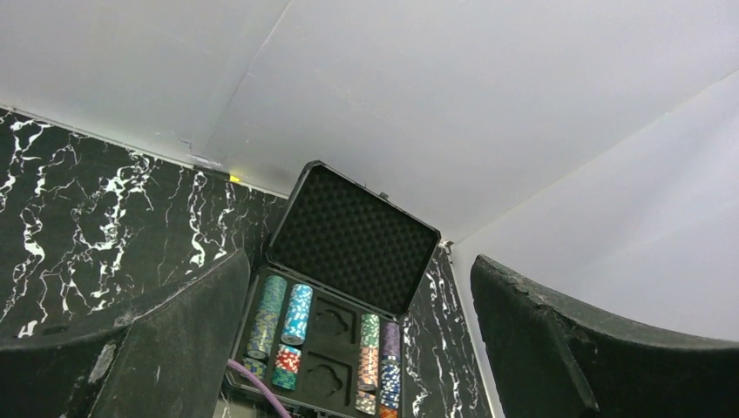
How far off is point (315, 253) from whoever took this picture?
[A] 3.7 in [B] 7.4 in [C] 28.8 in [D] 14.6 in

C

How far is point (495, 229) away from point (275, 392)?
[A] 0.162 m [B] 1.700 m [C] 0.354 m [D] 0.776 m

D

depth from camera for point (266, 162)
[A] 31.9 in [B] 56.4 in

A

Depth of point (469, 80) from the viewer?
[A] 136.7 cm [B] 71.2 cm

B

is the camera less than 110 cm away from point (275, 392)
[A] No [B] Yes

B

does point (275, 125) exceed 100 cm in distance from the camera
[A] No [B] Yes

A

